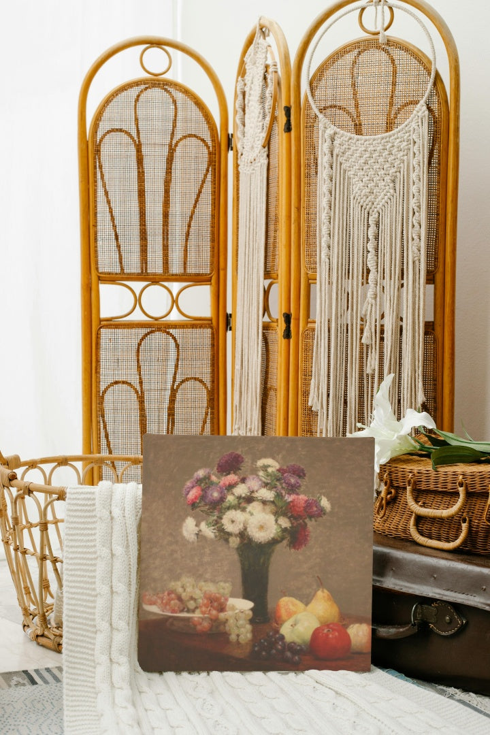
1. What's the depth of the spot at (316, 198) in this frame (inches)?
approx. 104.1 inches
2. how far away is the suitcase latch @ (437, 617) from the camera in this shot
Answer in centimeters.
approx. 194.0 centimeters
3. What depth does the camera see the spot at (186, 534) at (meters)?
approx. 1.908 meters
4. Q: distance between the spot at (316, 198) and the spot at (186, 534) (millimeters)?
approx. 1037 millimeters
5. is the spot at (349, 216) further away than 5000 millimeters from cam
nope
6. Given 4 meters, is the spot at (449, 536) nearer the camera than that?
yep
